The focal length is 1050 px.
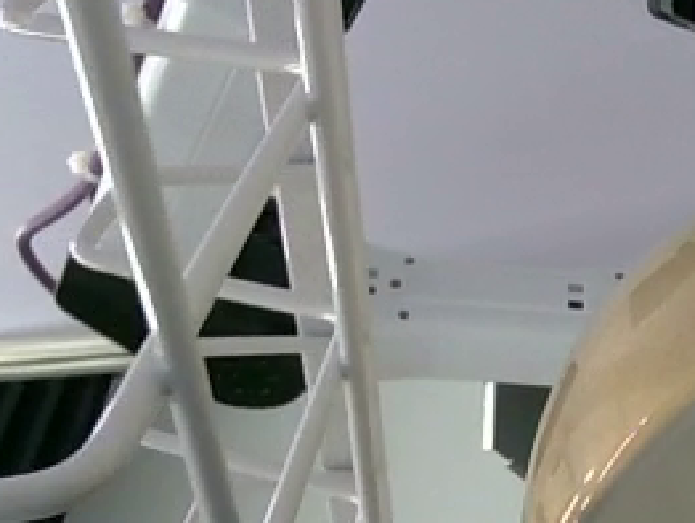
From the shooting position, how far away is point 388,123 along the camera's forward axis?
33.21 inches

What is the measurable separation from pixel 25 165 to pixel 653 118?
1.758 feet

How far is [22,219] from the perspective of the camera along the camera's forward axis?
1.025 metres

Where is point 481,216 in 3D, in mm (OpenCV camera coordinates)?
(114, -38, 893)

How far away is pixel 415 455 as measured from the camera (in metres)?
2.787

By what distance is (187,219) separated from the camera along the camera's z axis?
485 millimetres

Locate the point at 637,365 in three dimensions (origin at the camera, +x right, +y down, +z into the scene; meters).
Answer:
(0.032, 0.011, 0.114)

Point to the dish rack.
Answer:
[314,200]

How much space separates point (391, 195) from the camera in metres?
0.895

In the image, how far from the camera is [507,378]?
542 millimetres

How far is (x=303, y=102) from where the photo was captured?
0.426 feet

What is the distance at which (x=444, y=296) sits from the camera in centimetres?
53.1

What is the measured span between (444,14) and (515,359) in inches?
12.84

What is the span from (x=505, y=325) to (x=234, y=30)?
208 millimetres
